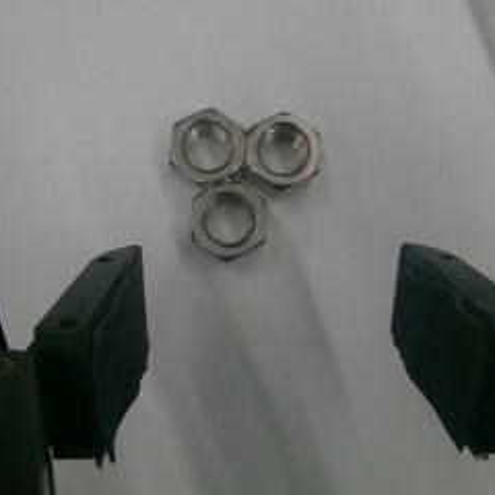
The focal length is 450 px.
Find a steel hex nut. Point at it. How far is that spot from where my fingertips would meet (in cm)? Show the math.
Where the fingertips would meet: at (267, 273), depth: about 11.2 cm
Steel hex nut: at (283, 128), depth: about 13.0 cm
Forward = object depth - fingertip depth = 13.0 - 11.2 = 1.8 cm
Right of the fingertips: about 0.6 cm
Down from the fingertips: about -4.1 cm
Straight-line distance = sqrt(forward^2 + right^2 + down^2) = sqrt(1.8^2 + 0.6^2 + (-4.1)^2) = 4.5 cm
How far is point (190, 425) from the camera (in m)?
0.13
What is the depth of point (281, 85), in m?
0.14
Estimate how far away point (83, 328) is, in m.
0.07
